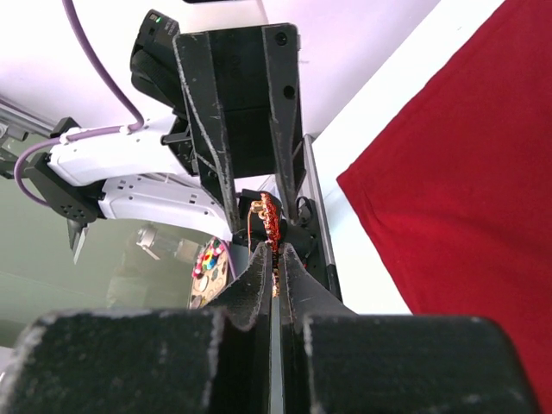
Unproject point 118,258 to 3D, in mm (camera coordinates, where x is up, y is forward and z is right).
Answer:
(-180, 1232, -592)

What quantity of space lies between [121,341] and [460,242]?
1.231ft

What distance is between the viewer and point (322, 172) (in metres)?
0.66

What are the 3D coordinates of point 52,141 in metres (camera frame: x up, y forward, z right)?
(0.087, 0.432, -0.295)

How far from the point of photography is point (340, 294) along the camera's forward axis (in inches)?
18.92

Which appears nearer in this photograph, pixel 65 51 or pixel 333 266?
pixel 333 266

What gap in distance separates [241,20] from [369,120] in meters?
0.41

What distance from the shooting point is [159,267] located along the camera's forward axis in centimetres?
118.1

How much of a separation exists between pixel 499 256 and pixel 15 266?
132.9cm

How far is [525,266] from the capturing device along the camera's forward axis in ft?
0.94

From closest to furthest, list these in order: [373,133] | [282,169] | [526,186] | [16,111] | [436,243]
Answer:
1. [282,169]
2. [526,186]
3. [436,243]
4. [373,133]
5. [16,111]

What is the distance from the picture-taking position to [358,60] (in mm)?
653

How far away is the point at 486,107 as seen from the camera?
0.39 m

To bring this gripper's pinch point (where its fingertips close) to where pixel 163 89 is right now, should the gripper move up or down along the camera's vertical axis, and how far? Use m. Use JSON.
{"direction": "up", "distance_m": 0.125}

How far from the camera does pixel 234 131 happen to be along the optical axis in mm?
245

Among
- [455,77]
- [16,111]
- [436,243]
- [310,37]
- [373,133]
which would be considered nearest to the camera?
[436,243]

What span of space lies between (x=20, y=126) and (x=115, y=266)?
25.12 inches

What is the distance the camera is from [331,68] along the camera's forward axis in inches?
26.13

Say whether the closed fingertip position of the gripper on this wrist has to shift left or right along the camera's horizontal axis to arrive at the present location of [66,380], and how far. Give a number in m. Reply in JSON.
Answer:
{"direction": "left", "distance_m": 0.018}

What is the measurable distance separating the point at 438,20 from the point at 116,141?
521mm

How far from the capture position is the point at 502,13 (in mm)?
425

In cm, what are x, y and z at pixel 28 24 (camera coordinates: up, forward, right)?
(32.9, 59.5, -44.7)

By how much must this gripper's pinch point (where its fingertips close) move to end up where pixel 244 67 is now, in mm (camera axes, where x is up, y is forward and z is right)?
(112, 77, -23)

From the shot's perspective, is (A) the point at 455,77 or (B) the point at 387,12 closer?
(A) the point at 455,77

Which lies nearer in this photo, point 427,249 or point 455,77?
point 427,249

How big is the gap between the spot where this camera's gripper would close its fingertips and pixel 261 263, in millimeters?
38
